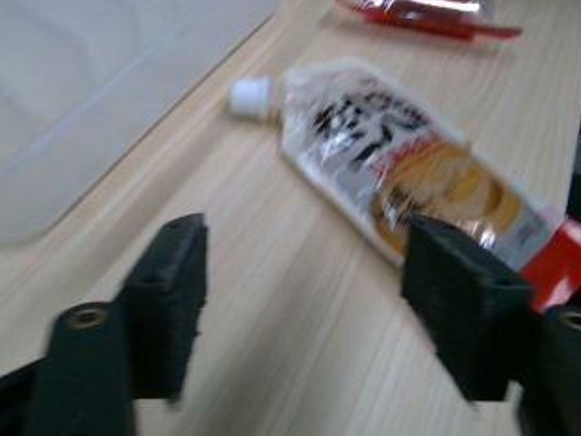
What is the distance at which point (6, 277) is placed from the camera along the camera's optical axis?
0.480 ft

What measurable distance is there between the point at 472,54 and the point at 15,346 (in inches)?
11.40

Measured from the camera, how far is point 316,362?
0.495 ft

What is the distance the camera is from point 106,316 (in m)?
0.065

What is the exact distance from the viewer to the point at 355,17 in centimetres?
26.5

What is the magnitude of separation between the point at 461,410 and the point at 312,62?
190 mm

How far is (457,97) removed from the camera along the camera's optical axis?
240 millimetres

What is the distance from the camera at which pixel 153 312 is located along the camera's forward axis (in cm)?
6.9

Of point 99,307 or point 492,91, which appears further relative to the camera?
point 492,91

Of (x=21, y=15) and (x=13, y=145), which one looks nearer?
(x=13, y=145)

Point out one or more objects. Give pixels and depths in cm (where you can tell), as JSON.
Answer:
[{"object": "clear plastic container", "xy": [17, 88]}, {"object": "white spout pouch", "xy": [407, 171], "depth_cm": 17.9}]

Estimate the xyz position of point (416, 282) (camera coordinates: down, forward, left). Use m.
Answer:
(0.016, 0.098, -0.030)

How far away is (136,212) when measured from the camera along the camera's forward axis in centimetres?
16.9

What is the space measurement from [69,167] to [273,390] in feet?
0.357

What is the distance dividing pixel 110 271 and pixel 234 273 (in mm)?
49

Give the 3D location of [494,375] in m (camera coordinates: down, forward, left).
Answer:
(0.029, 0.076, -0.038)

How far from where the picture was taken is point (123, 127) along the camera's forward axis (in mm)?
162
